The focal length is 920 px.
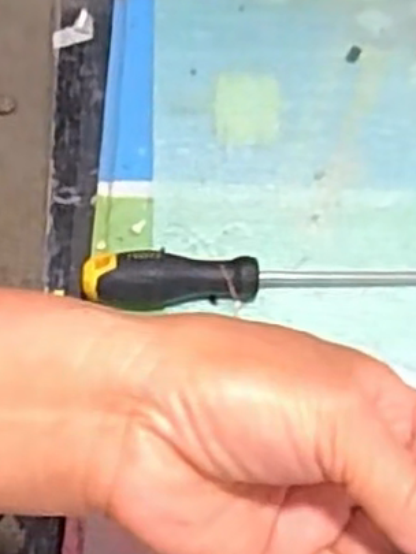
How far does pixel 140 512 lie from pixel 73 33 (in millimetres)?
447

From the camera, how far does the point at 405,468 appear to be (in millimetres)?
253

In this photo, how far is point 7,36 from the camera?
1.011 metres

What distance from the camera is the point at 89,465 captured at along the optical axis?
25.4 centimetres

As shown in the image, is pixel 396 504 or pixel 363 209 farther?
pixel 363 209

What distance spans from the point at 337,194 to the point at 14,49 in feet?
1.834

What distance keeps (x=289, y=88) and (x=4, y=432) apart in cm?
39.3

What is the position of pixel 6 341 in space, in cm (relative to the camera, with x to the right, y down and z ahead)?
(-5.7, 1.8, 25.9)

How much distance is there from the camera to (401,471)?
0.826ft

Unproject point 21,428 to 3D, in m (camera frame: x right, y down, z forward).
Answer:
(-0.052, 0.042, 0.256)

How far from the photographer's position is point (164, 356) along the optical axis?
0.822ft

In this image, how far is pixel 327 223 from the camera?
54.5 centimetres

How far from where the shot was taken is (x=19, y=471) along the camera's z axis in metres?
0.259

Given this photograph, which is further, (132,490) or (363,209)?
(363,209)

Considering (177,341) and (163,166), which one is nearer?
(177,341)

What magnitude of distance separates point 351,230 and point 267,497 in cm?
28.8

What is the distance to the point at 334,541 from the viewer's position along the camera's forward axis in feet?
0.919

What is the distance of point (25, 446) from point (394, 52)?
44.8cm

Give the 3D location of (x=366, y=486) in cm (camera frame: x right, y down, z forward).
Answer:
(4.2, 5.6, 24.9)

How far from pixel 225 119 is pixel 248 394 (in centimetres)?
36.2

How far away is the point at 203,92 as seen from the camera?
23.35 inches
